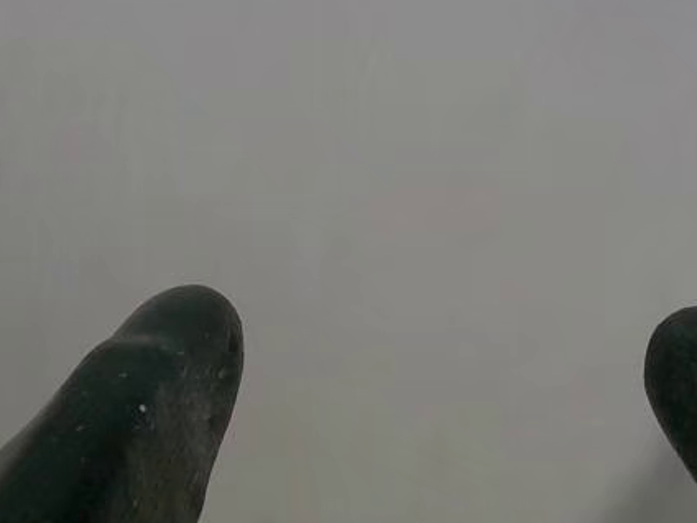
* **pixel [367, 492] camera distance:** 11.8 inches
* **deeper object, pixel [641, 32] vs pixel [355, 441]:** pixel [355, 441]
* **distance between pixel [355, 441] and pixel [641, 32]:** 7.6 inches
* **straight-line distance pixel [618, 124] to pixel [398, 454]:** 6.6 inches
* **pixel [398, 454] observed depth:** 10.8 inches
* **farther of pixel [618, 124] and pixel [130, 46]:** pixel [130, 46]
